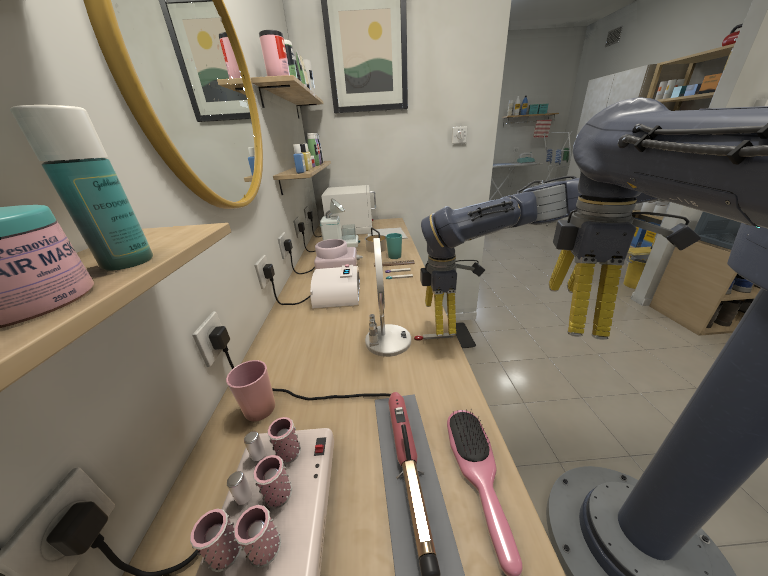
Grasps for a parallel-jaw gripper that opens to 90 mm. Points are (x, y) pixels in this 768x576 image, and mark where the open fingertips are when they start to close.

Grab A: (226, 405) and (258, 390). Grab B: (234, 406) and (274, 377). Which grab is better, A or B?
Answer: B

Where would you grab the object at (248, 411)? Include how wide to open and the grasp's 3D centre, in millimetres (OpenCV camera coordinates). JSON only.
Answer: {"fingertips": [[235, 407], [275, 377]], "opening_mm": 85, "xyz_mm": [-242, 196, 539]}

